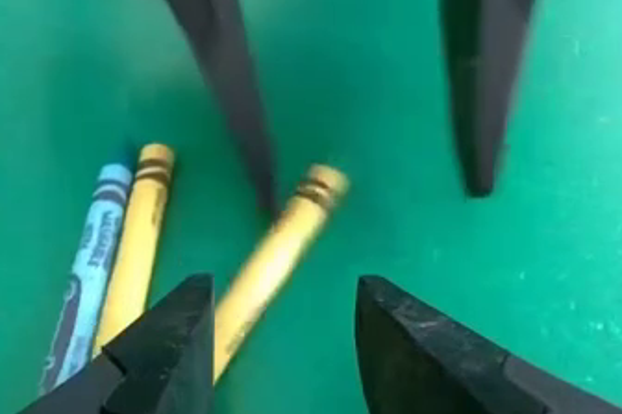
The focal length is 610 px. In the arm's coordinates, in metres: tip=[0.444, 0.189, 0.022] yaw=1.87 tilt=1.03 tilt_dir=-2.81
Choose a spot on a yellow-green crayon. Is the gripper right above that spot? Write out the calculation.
Yellow-green crayon: at (284, 246)
Where the gripper would land: (296, 360)
Error right in the picture ~ -0.002 m
Error up in the picture ~ 0.025 m
Picture right, in the arm's axes = (cos(yaw), sin(yaw)) = (cos(1.87), sin(1.87)) = (-0.295, 0.956)
Picture up, in the arm's axes = (-sin(yaw), cos(yaw)) = (-0.956, -0.295)
Move = error right * picture right + error up * picture up = -0.002 * (-0.295, 0.956) + 0.025 * (-0.956, -0.295) = (-0.023, -0.009) m
New position = tip + move = (0.444, 0.189) + (-0.023, -0.009) = (0.421, 0.180) m
Distance to move = sqrt((-0.023)**2 + (-0.009)**2) = 0.025 m
Lined up (within 0.02 m)? 0.025 >= 0.02, so no
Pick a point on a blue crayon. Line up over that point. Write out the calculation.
Blue crayon: at (102, 230)
Where the gripper would land: (296, 360)
Error right in the picture ~ -0.042 m
Error up in the picture ~ 0.027 m
Picture right, in the arm's axes = (cos(yaw), sin(yaw)) = (cos(1.87), sin(1.87)) = (-0.295, 0.956)
Picture up, in the arm's axes = (-sin(yaw), cos(yaw)) = (-0.956, -0.295)
Move = error right * picture right + error up * picture up = -0.042 * (-0.295, 0.956) + 0.027 * (-0.956, -0.295) = (-0.013, -0.048) m
New position = tip + move = (0.444, 0.189) + (-0.013, -0.048) = (0.431, 0.141) m
Distance to move = sqrt((-0.013)**2 + (-0.048)**2) = 0.050 m
Lined up to begin with (within 0.02 m)? 0.050 >= 0.02, so no
